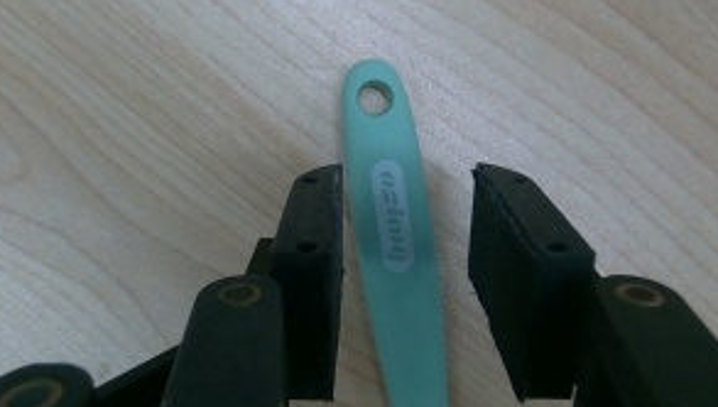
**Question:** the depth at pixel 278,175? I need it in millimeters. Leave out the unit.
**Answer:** 124

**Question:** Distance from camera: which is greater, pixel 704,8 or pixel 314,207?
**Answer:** pixel 704,8

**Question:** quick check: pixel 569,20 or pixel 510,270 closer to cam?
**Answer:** pixel 510,270

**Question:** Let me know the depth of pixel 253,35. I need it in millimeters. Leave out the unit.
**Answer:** 120

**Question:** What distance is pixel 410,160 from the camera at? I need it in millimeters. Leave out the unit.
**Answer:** 123

